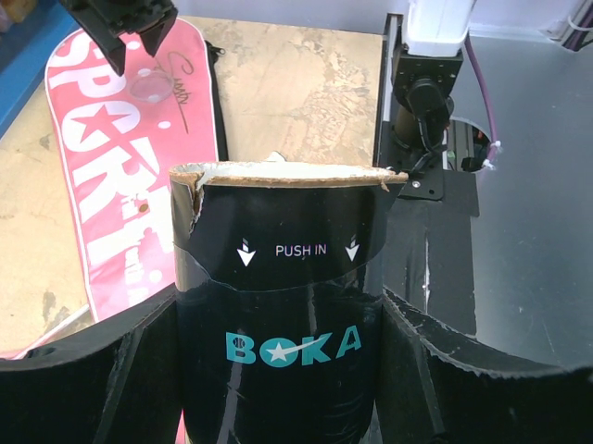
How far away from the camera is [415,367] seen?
0.08 metres

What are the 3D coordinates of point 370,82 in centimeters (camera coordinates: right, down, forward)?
(10.5, -22.0, 55.6)

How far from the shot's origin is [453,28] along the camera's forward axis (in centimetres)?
32.5

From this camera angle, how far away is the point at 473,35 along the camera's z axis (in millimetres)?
605

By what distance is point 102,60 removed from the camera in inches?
21.44

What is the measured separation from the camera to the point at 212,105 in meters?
0.49

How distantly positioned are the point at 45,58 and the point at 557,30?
0.84m

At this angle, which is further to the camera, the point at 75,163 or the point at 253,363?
the point at 75,163

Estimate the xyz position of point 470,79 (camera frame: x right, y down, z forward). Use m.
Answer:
(0.259, -0.226, 0.553)

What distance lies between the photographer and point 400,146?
0.47 metres

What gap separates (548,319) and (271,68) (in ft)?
1.64

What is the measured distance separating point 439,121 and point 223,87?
32.4 cm

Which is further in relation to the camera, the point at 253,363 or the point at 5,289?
the point at 5,289

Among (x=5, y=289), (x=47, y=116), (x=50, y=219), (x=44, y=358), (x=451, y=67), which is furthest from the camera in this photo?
(x=47, y=116)

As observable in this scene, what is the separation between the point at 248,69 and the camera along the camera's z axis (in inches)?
22.38

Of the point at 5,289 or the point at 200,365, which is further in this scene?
the point at 5,289

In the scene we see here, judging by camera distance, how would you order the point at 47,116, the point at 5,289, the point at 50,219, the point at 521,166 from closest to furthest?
the point at 5,289
the point at 50,219
the point at 521,166
the point at 47,116

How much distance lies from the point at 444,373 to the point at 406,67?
35.1cm

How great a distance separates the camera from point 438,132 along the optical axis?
1.374 ft

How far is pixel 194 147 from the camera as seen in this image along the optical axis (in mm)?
446

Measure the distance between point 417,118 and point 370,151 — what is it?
9.8 cm

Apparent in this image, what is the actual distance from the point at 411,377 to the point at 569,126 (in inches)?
22.41

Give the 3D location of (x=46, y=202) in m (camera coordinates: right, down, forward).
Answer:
(-0.318, -0.028, 0.444)
